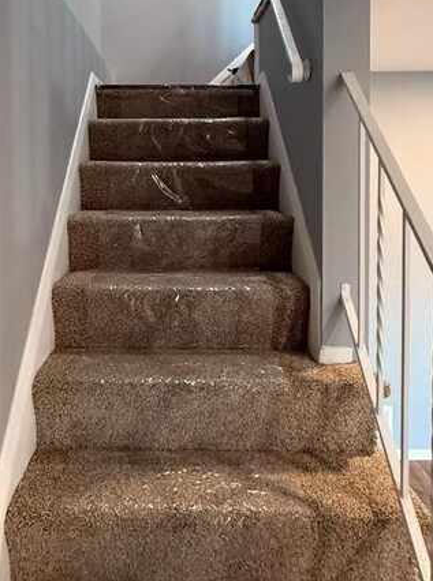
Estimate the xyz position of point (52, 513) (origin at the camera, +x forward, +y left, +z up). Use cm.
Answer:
(127, 35, -46)

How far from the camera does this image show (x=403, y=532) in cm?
132

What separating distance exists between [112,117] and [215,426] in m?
1.54

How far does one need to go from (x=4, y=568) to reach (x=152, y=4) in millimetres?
2890

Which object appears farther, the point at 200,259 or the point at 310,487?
the point at 200,259

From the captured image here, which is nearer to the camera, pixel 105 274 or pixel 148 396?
pixel 148 396

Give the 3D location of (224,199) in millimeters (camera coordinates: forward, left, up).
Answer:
(2061, -27, 344)

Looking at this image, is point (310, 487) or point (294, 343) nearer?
point (310, 487)

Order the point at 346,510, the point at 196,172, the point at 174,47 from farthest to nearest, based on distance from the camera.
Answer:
1. the point at 174,47
2. the point at 196,172
3. the point at 346,510

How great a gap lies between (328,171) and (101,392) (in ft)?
2.64

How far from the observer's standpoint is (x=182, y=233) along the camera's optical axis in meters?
1.83

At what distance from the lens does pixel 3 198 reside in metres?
1.20

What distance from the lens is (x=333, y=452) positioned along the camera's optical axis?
1.50 metres

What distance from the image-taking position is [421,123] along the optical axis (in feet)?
9.42

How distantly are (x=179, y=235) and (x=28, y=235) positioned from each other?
0.57 metres

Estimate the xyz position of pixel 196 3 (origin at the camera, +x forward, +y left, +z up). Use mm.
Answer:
(3099, 118, 1713)

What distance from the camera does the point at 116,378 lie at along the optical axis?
144 centimetres

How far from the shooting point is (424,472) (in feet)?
9.72

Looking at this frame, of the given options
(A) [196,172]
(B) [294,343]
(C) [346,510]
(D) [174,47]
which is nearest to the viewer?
(C) [346,510]

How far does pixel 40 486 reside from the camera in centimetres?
132

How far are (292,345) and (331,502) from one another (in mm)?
459

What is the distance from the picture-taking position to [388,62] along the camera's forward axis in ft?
8.27

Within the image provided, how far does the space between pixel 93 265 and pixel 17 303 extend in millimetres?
535
